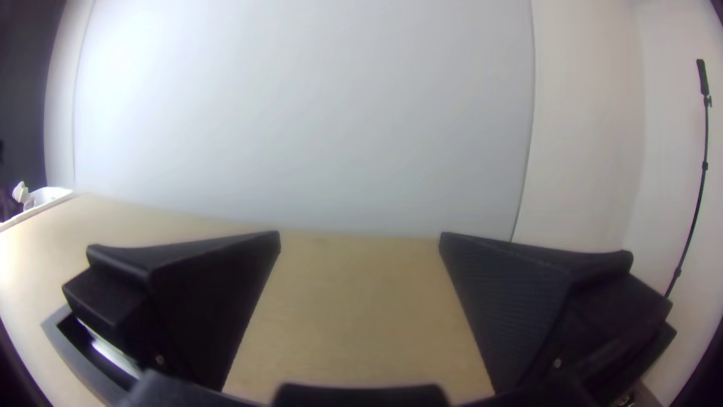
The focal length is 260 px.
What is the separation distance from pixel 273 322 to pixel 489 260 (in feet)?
1.021

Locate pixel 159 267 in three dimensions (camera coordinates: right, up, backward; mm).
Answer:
(-45, -21, -41)

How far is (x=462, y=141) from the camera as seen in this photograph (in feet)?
2.234

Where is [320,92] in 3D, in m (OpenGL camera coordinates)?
(-0.105, 0.203, -0.625)

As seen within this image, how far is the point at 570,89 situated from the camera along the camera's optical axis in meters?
0.680

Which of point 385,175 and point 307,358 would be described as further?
point 385,175

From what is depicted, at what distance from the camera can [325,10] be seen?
58.9 centimetres

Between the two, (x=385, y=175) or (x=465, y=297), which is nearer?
(x=465, y=297)

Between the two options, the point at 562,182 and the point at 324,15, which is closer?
the point at 324,15

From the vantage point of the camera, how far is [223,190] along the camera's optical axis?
0.642 m

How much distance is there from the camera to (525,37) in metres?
0.646

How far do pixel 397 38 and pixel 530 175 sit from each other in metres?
0.593

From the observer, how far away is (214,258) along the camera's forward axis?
61 millimetres

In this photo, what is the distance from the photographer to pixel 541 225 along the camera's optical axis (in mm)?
759

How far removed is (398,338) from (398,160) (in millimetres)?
464

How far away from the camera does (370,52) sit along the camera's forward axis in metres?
0.618

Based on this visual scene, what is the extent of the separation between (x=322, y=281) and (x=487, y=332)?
1.207 feet

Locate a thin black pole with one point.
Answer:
(701,180)
